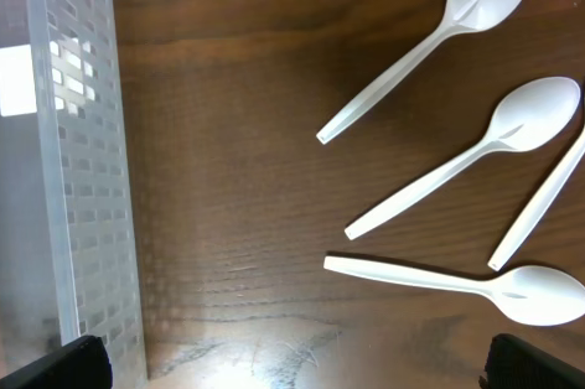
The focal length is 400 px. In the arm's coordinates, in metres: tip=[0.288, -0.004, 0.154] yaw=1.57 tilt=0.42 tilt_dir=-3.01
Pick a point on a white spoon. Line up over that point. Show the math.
White spoon: pixel (543, 299)
Spot straight below the gripper: (305, 272)
Gap right in the picture ~ 0.148 m
Gap up in the picture ~ -0.014 m
Picture right, in the arm's axes = (cos(yaw), sin(yaw)) = (cos(1.57), sin(1.57)) = (0.001, 1.000)
Picture up, in the arm's axes = (-sin(yaw), cos(yaw)) = (-1.000, 0.001)
Move = gap right * picture right + gap up * picture up = 0.148 * (0.001, 1.000) + (-0.014) * (-1.000, 0.001) = (0.014, 0.148) m
New position = tip + move = (0.288, -0.004) + (0.014, 0.148) = (0.302, 0.144) m
Distance to move = sqrt(0.014**2 + 0.148**2) = 0.149 m
Lined up to begin with (within 0.02 m)? 0.149 >= 0.02, so no
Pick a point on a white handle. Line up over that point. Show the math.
White handle: pixel (399, 202)
Spot straight below the gripper: (305, 272)
Gap right in the picture ~ 0.059 m
Gap up in the picture ~ 0.045 m
Picture right, in the arm's axes = (cos(yaw), sin(yaw)) = (cos(1.57), sin(1.57)) = (0.001, 1.000)
Picture up, in the arm's axes = (-sin(yaw), cos(yaw)) = (-1.000, 0.001)
Move = gap right * picture right + gap up * picture up = 0.059 * (0.001, 1.000) + 0.045 * (-1.000, 0.001) = (-0.045, 0.059) m
New position = tip + move = (0.288, -0.004) + (-0.045, 0.059) = (0.243, 0.055) m
Distance to move = sqrt((-0.045)**2 + 0.059**2) = 0.074 m
Lined up to begin with (within 0.02 m)? 0.074 >= 0.02, so no
